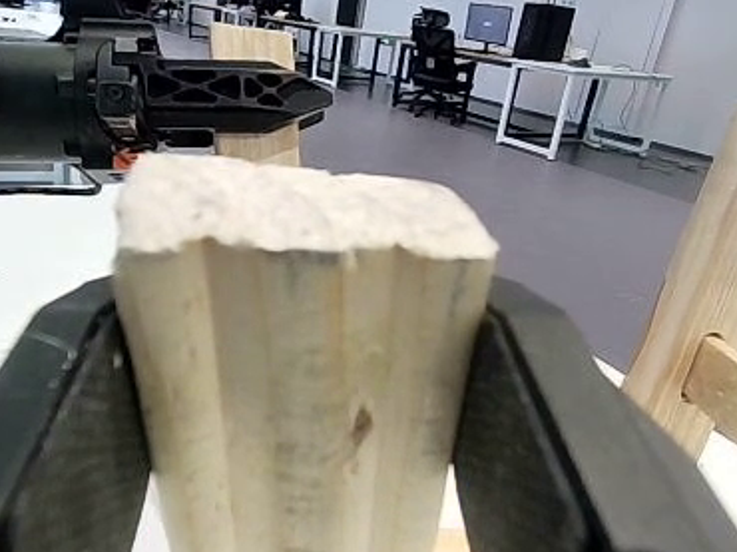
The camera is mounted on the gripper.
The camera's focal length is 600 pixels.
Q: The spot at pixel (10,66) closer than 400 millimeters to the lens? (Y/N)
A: Y
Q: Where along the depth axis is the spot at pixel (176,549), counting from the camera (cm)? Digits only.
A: 9.2
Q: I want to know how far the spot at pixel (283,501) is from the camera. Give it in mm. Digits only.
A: 85
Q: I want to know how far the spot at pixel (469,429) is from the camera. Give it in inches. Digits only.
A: 3.2
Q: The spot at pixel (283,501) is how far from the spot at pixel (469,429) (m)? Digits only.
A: 0.027
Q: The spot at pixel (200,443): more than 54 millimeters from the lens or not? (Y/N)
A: Y
